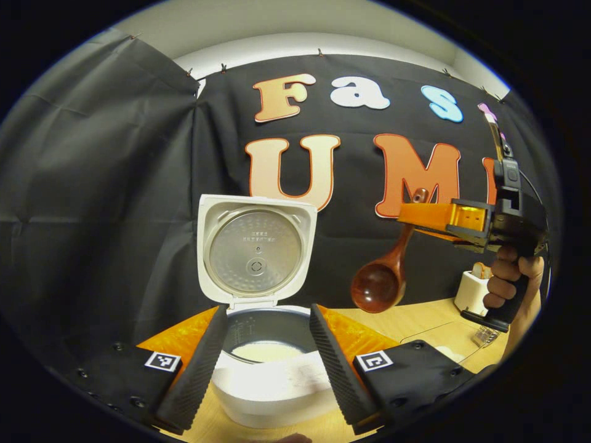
**Question:** The point at (x=247, y=259) or the point at (x=323, y=217), which one's closer?
Options: the point at (x=247, y=259) | the point at (x=323, y=217)
**Answer:** the point at (x=247, y=259)

**Question:** The point at (x=100, y=192) or the point at (x=349, y=87), which one's closer?
Options: the point at (x=100, y=192) | the point at (x=349, y=87)
**Answer:** the point at (x=100, y=192)

**Question:** The point at (x=147, y=200) or the point at (x=112, y=227), which one's closer?
Options: the point at (x=112, y=227) | the point at (x=147, y=200)
**Answer:** the point at (x=112, y=227)

